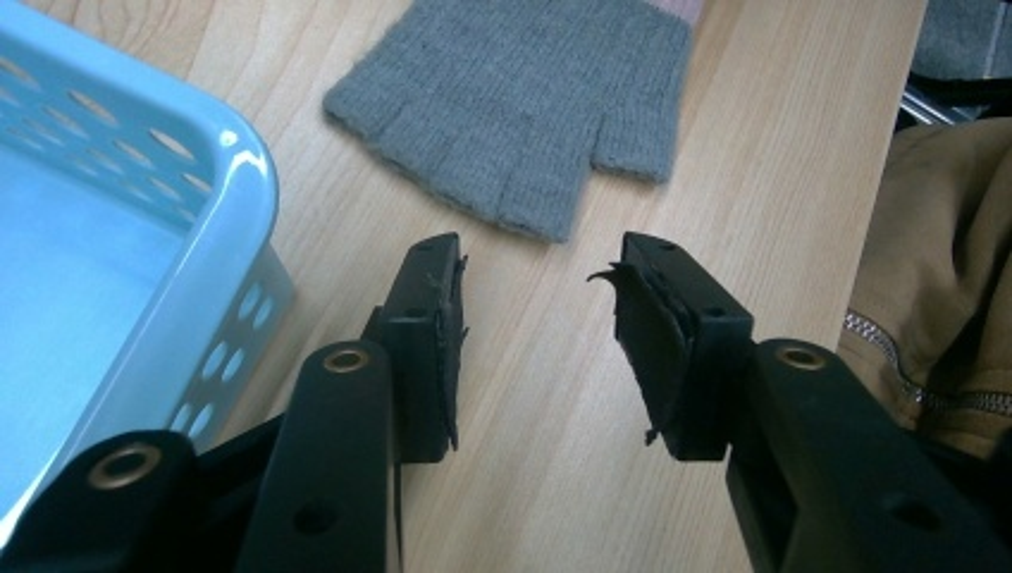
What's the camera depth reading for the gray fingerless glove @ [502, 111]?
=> Its depth is about 186mm.
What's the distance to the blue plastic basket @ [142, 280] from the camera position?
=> Roughly 149mm from the viewpoint.
